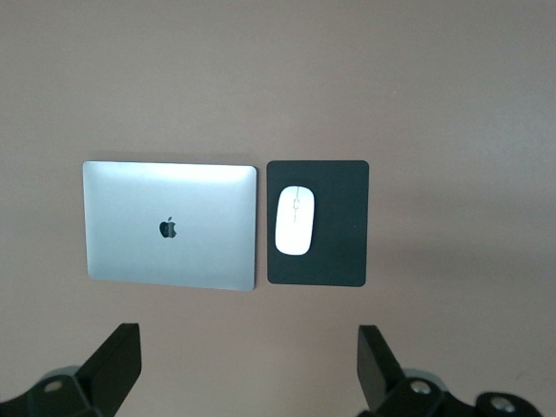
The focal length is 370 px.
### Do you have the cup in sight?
no

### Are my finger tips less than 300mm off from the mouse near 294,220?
no

